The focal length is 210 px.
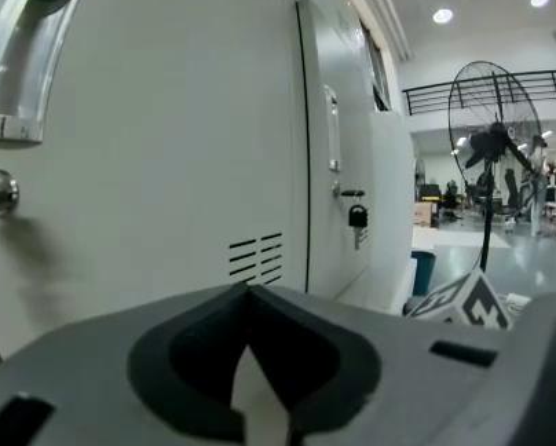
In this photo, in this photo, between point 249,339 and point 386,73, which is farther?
point 386,73

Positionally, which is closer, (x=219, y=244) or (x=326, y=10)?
(x=219, y=244)

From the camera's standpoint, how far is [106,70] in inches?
2.76

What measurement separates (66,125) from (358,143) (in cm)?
39.1

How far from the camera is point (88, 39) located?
0.056 meters

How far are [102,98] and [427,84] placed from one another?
6.683 m

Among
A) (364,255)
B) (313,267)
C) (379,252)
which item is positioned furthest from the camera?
(379,252)

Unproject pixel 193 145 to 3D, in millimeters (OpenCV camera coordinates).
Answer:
(-55, -50, 122)

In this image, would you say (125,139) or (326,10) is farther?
(326,10)

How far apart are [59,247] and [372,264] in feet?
1.854

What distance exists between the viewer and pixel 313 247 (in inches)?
9.78

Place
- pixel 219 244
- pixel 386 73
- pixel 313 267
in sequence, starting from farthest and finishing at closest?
pixel 386 73 → pixel 313 267 → pixel 219 244

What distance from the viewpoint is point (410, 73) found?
427.2 centimetres

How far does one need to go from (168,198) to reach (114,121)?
0.055 metres

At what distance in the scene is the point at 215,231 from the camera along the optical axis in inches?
5.71

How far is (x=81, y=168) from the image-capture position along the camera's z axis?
74 millimetres

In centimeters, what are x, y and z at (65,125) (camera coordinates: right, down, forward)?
(-10.3, -4.3, 6.2)

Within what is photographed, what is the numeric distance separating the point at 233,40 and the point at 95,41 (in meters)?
0.113

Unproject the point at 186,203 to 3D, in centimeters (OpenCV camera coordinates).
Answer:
(-5.8, -1.2, 12.4)

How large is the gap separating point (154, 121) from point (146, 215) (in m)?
0.057

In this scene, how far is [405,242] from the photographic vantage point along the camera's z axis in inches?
23.55

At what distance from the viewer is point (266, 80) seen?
167 millimetres

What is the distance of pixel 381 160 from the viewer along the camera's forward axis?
46.5 cm
